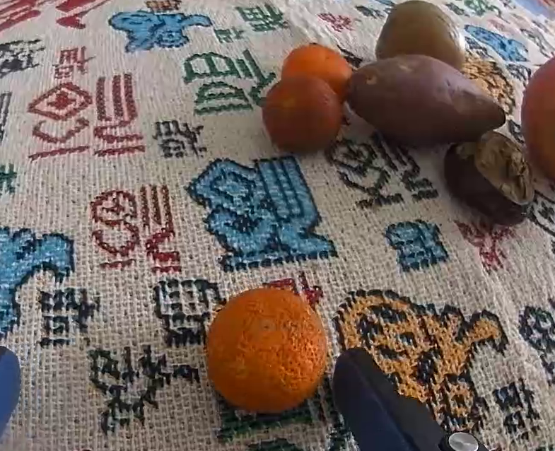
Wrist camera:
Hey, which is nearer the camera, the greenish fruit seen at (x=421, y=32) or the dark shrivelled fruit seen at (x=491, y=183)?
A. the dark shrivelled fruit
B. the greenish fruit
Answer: A. the dark shrivelled fruit
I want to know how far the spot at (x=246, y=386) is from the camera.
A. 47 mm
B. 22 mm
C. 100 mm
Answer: C. 100 mm
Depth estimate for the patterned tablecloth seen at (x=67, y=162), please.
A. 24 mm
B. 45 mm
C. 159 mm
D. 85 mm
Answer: C. 159 mm
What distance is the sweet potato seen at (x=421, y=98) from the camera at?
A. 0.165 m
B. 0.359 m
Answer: A. 0.165 m
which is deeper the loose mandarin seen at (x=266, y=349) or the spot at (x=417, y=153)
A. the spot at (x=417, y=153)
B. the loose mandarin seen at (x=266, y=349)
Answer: A. the spot at (x=417, y=153)
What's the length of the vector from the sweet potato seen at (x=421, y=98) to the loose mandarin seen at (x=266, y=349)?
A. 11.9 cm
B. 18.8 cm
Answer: A. 11.9 cm
